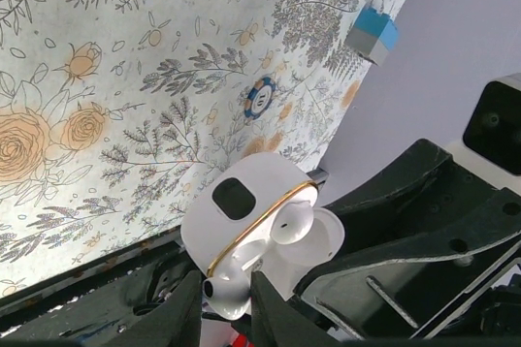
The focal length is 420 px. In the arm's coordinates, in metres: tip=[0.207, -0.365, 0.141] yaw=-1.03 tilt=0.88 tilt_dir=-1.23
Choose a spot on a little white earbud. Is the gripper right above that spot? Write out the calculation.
Little white earbud: pixel (295, 214)
Spot straight below the gripper: (15, 106)
Gap right in the image ≈ 0.031 m
Gap up in the image ≈ 0.008 m, ignoring height (the point only appears below the landing spot because of the viewpoint)
Image right, in the arm's axes = (cos(yaw), sin(yaw)) = (cos(-1.03), sin(-1.03)) = (0.515, -0.857)
Image up, in the arm's axes = (-sin(yaw), cos(yaw)) = (0.857, 0.515)
Move = gap right × image right + gap up × image up = 0.031 × (0.515, -0.857) + 0.008 × (0.857, 0.515) = (0.023, -0.022) m
New position = tip + move = (0.207, -0.365) + (0.023, -0.022) = (0.230, -0.387) m
Length of the move = √(0.023² + (-0.022)²) = 0.032 m
Lined up (within 0.02 m)? 0.032 ≥ 0.02, so no
